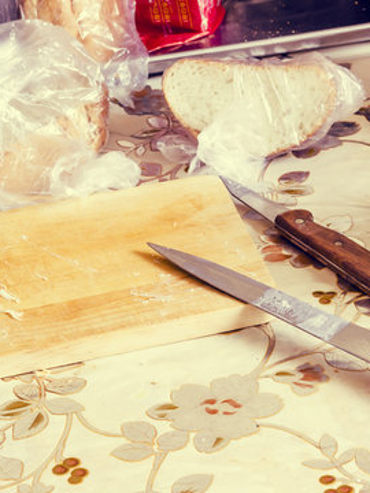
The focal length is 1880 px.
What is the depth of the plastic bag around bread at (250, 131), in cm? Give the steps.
Edge pixels: (166, 103), (365, 95)
Physical span ≈ 15.8 cm
Apparent span = √((365 - 166)² + (103 - 95)²) = 199 px
Distance from the camera = focal length × physical span / apparent span = 1880 × 15.8 / 199 = 149.3 cm
